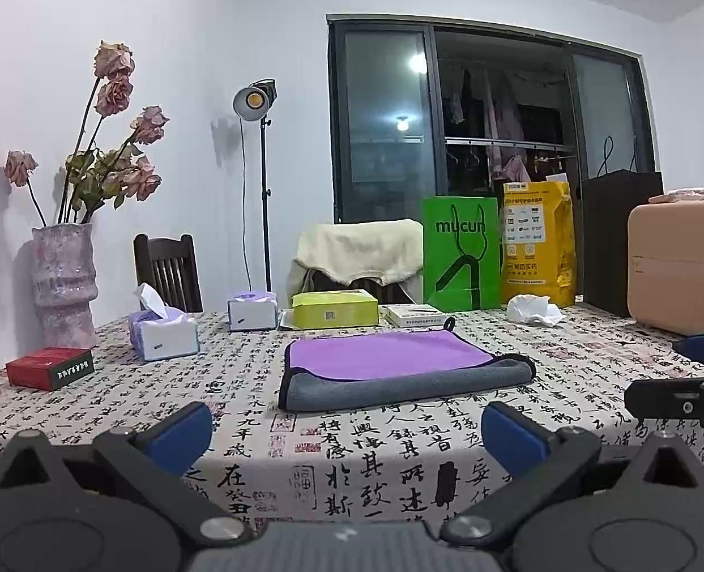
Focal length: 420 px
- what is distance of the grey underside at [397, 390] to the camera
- 44.2 cm
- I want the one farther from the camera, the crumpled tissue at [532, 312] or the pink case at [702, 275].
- the crumpled tissue
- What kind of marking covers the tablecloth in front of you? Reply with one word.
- Calligraphy
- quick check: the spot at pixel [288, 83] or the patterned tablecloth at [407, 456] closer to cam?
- the patterned tablecloth at [407, 456]
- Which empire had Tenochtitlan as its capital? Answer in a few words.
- The Aztec Empire
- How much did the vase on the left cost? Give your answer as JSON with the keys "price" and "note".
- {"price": null, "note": "I can't tell what the vase cost from the photo."}
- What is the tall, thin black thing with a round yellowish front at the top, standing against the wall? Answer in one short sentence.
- It is a lamp on a stand.
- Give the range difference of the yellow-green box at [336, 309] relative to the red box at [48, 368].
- 38.6 cm
